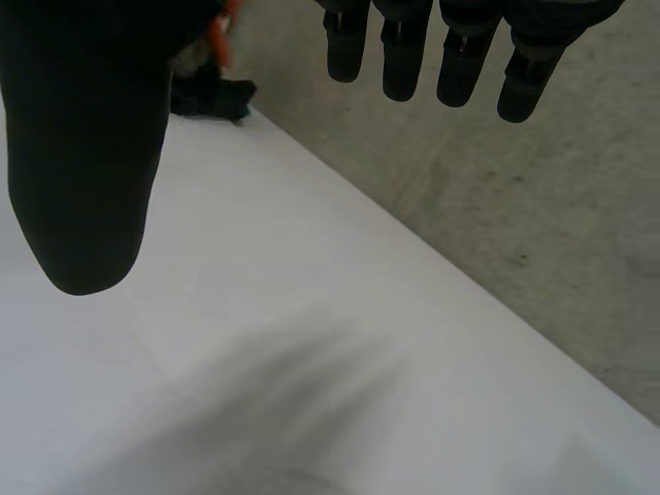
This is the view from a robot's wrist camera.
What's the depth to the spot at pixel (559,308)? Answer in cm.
I'd say 59.9 centimeters.

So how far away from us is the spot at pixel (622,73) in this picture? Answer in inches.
20.9 inches or so.

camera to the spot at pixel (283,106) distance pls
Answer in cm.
Maybe 85.6 centimeters.

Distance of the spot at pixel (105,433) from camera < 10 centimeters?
Nope.

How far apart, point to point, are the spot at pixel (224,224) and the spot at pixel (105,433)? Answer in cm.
approx 25.7 centimeters

